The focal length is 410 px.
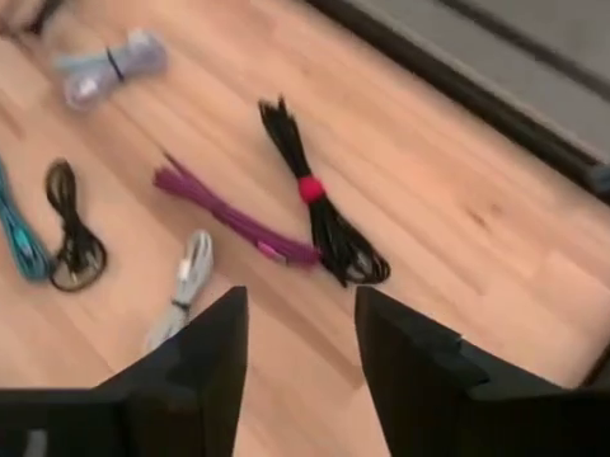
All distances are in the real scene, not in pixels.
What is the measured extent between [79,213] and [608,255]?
1.529 ft

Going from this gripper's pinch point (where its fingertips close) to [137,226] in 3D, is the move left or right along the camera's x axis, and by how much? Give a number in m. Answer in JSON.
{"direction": "left", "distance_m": 0.153}

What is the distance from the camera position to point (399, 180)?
0.386 m

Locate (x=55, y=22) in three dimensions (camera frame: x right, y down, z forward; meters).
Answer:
(-0.283, -0.235, 0.440)

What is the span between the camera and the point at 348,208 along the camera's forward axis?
14.77 inches

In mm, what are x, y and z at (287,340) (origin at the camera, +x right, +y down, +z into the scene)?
(-15, 92, 335)

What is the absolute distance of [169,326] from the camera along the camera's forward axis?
1.056ft

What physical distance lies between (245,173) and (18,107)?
0.255 meters

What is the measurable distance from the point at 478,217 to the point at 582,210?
91mm

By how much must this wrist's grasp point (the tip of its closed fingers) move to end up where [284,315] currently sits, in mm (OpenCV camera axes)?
(-19, 53, 232)

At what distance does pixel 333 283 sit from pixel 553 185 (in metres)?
0.219

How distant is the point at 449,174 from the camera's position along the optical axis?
39.0cm

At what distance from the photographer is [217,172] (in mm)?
383

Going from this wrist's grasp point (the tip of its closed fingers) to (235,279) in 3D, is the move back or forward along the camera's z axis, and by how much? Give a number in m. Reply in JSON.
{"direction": "forward", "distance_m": 0.240}

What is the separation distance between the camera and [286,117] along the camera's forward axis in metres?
0.385

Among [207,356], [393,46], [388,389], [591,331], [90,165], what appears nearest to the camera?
[207,356]

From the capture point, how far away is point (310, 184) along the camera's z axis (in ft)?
1.172

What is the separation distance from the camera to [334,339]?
337mm

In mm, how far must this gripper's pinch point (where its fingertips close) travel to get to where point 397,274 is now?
260

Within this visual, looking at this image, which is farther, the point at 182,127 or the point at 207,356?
the point at 182,127

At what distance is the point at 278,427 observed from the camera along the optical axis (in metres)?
0.314

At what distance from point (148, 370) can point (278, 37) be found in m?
0.439

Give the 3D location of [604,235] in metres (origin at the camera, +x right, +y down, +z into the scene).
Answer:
(0.255, 0.006, 0.375)

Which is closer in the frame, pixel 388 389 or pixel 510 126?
pixel 388 389

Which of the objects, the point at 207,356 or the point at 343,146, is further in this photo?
the point at 343,146

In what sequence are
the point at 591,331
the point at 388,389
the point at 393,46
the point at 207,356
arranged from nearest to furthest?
the point at 207,356 → the point at 388,389 → the point at 591,331 → the point at 393,46

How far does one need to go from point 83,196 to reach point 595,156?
1.523 feet
